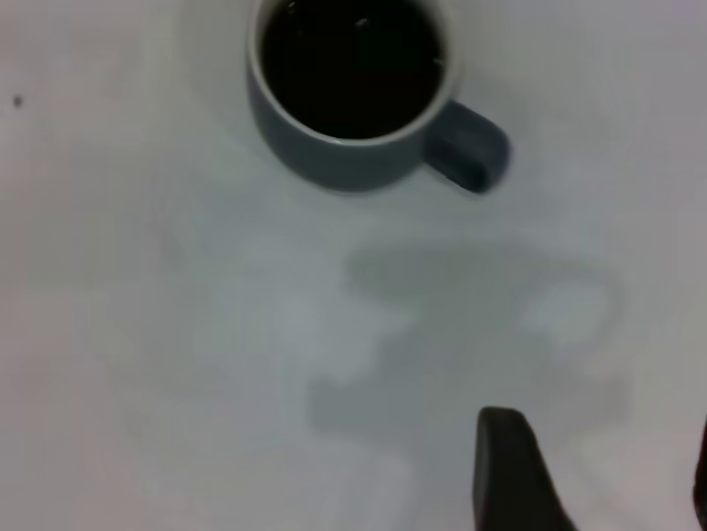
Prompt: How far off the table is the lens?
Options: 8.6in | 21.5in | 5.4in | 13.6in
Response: 13.6in

